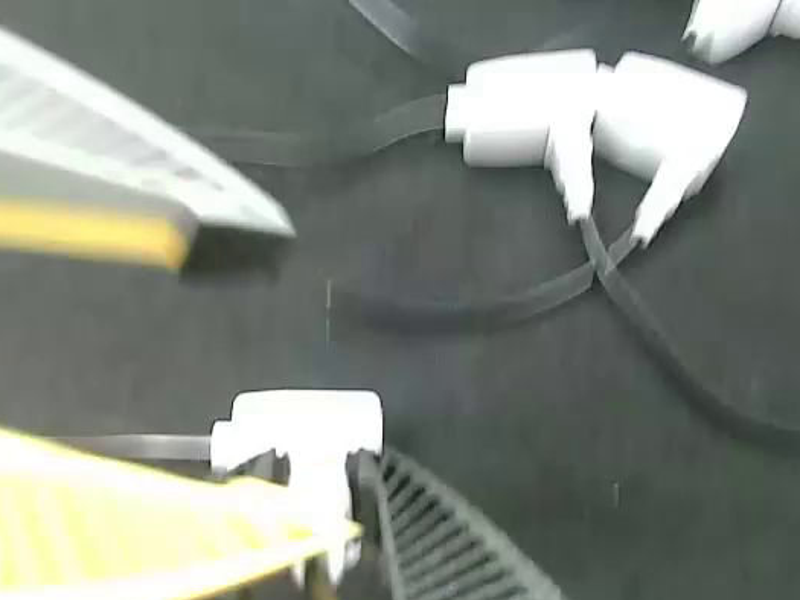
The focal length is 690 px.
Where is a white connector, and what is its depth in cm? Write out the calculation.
Location: (668, 121)
Edge pixels: (595, 129), (711, 172)
Apparent span = √((711 − 595)² + (172 − 129)²) = 124 px
Actual span ≈ 4.6 cm
Depth = focal length × actual span ÷ apparent span = 690 × 4.6 ÷ 124 = 25.6 cm
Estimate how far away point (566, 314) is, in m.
0.26
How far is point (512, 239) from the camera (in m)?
0.27
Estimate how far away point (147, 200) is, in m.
0.10
